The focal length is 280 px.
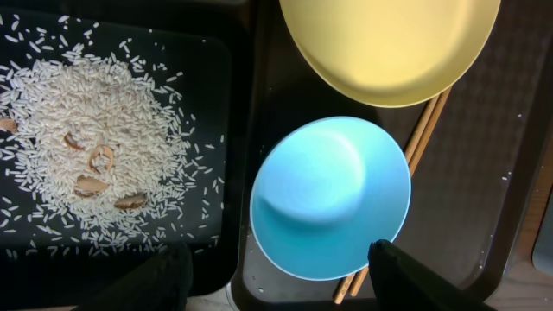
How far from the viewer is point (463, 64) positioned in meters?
0.229

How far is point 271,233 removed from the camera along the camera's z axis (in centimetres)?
21.7

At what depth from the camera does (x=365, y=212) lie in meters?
0.238

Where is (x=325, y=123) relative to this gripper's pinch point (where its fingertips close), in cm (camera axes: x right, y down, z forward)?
(3.4, -5.7, 10.3)

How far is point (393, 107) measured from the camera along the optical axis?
22.1 cm

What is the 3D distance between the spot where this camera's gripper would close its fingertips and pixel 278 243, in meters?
0.126

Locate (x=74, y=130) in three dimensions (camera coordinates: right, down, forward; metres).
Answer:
(-0.135, -0.017, 0.184)

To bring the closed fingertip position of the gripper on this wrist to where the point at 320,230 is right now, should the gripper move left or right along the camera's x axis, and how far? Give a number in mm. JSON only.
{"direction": "right", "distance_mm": 38}

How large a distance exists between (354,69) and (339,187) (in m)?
0.098

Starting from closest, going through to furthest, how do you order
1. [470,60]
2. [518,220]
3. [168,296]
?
1. [168,296]
2. [470,60]
3. [518,220]

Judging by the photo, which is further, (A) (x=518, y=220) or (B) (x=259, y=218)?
(A) (x=518, y=220)

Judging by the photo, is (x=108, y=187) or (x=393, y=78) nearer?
(x=108, y=187)

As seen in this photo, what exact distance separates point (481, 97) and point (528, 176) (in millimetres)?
101

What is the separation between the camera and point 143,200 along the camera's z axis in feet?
0.675

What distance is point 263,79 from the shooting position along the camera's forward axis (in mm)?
211

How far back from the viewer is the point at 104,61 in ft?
0.603

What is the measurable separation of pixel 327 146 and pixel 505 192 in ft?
0.701

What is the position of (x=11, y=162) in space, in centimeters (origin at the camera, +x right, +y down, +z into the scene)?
(-17.6, 0.4, 18.3)

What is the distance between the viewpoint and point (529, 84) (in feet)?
0.892

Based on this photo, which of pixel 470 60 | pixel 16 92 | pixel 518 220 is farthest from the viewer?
pixel 518 220

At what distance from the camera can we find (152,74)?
0.632ft

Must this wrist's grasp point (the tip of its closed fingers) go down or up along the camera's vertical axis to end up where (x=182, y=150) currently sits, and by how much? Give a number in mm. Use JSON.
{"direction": "up", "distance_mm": 38}

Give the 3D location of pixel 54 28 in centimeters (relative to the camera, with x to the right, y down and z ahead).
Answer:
(-14.1, -8.0, 17.4)

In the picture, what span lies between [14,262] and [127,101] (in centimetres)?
13.9

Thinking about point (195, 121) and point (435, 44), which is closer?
point (195, 121)

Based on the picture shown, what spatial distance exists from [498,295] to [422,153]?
0.223 m

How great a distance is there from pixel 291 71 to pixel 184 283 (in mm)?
167
